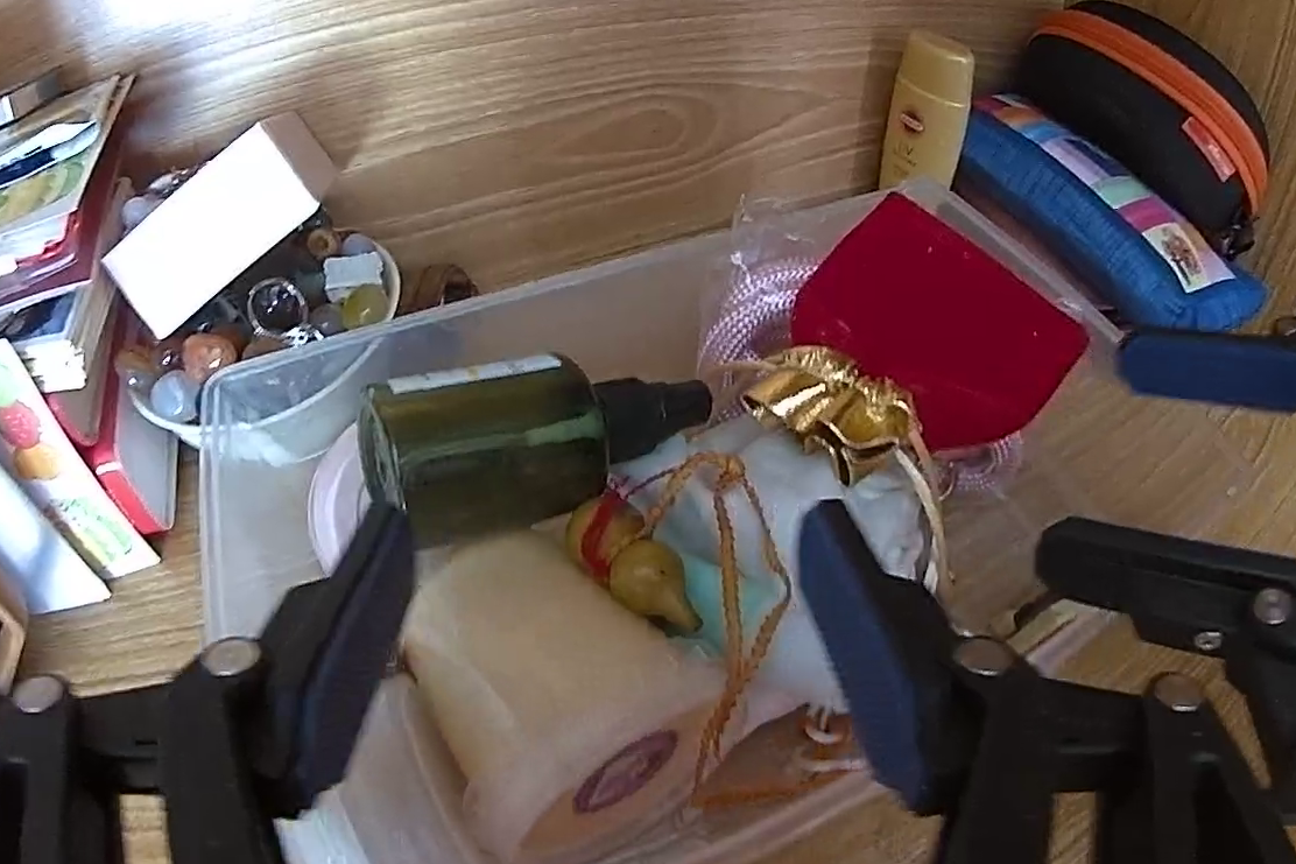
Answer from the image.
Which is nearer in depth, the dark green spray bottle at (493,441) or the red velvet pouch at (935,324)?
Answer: The dark green spray bottle.
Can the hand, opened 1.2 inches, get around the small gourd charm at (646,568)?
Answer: Yes.
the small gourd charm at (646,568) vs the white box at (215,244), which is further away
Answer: The white box.
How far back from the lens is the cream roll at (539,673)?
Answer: 5.1 inches.
